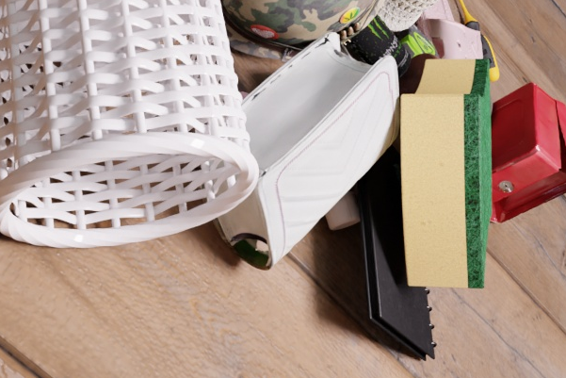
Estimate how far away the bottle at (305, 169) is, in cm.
92.9
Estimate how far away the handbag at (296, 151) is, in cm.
80.7
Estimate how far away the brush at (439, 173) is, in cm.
94.0
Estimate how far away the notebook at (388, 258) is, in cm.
93.0
